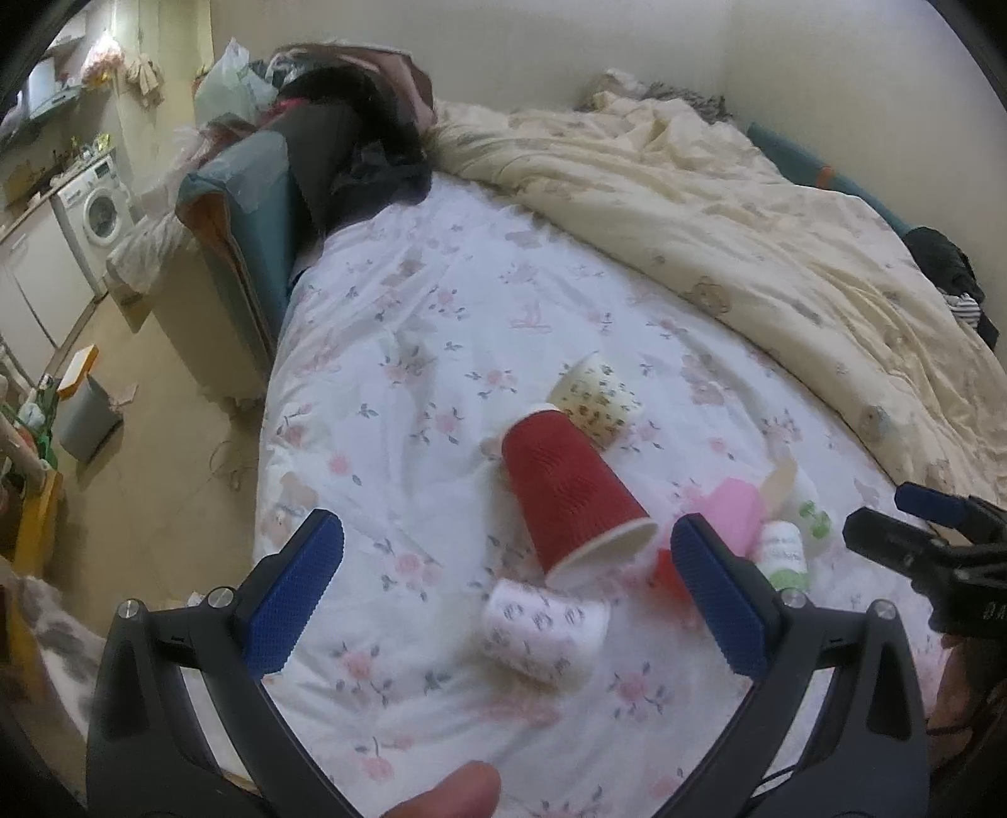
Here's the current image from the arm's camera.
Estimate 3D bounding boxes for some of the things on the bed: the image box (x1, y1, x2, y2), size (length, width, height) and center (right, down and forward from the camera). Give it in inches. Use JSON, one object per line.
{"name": "red paper cup", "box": [502, 405, 658, 591], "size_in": [5.0, 2.9, 3.2], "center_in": [1.6, 2.4, 10.6]}

